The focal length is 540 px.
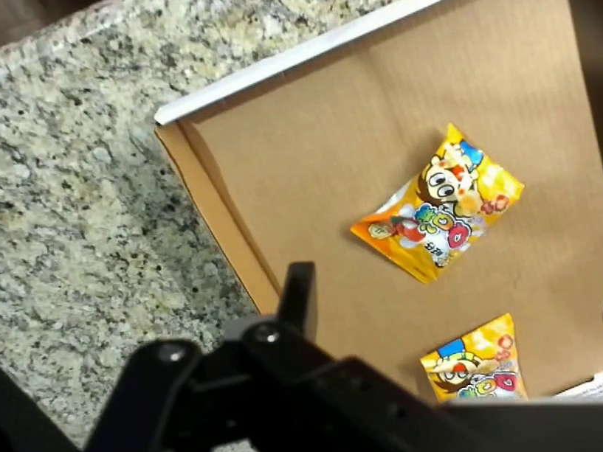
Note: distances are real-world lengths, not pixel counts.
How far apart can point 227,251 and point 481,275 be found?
215 millimetres

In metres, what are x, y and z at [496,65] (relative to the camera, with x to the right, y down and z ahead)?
(0.140, -0.116, 0.378)

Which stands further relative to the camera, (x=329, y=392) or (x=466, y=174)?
(x=466, y=174)

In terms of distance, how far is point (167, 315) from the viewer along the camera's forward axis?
46.2 cm

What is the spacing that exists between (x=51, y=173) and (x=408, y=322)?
0.990ft

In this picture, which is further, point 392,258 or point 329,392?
point 392,258

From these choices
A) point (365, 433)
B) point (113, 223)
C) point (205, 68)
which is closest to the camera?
point (365, 433)

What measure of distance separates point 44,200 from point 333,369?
376 millimetres

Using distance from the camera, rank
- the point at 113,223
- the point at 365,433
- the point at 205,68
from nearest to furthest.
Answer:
the point at 365,433, the point at 205,68, the point at 113,223

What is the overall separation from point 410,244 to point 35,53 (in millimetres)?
293

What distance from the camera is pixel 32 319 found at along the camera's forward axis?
459mm

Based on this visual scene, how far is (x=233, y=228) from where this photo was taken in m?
0.42

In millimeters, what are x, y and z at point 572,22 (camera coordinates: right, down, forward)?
(193, -146, 368)

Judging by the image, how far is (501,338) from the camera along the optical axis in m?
0.47

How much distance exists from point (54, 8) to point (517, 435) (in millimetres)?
1255

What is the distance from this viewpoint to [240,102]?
38.4cm

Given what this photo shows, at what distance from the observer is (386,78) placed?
380 mm

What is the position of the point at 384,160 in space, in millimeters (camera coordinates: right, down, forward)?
(63, -50, 404)

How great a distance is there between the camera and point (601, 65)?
38.0 cm

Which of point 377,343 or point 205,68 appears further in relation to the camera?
point 377,343

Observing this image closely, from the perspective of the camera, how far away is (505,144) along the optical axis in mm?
402

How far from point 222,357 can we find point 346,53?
29.7 cm

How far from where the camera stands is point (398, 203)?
416 mm
